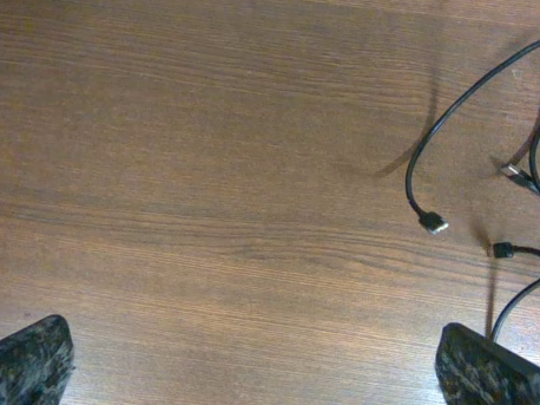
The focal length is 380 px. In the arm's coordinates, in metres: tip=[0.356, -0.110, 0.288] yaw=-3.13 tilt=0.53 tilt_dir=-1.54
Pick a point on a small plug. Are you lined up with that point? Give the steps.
Small plug: at (433, 222)
Going straight down, the gripper lands at: (265, 258)
Gap right in the image ~ 0.169 m
Gap up in the image ~ 0.037 m
Image right, in the arm's axes = (cos(yaw), sin(yaw)) = (cos(-3.13), sin(-3.13)) = (-1.000, -0.012)
Image up, in the arm's axes = (-sin(yaw), cos(yaw)) = (0.012, -1.000)
Move = gap right * image right + gap up * image up = 0.169 * (-1.000, -0.012) + 0.037 * (0.012, -1.000) = (-0.169, -0.039) m
Goal = tip + move = (0.356, -0.110) + (-0.169, -0.039) = (0.187, -0.149) m
Distance to move = sqrt((-0.169)**2 + (-0.039)**2) = 0.173 m
Lined up (within 0.02 m)? 0.173 >= 0.02, so no
